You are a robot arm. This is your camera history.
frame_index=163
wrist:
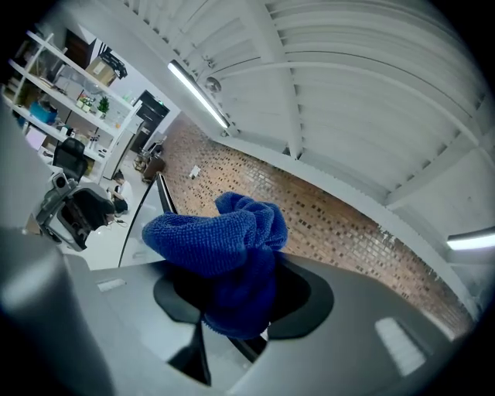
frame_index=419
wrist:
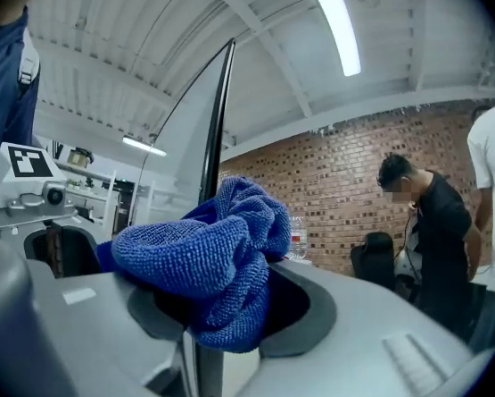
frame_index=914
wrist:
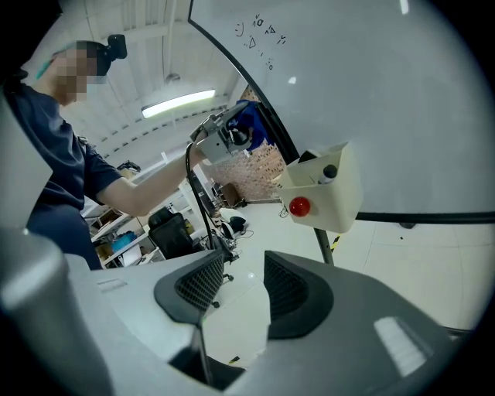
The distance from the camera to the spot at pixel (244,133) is 0.28 m.
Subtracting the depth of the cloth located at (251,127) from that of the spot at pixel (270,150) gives 1.83 m.
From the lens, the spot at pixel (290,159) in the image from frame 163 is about 1.61 m away.
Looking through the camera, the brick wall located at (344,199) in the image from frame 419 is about 1.24 m away.
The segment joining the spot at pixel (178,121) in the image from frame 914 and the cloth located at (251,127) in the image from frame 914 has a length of 2.74 m.
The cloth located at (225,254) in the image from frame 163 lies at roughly 0.07 m from the camera.
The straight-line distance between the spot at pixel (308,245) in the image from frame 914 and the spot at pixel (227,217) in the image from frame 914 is 1.67 m.
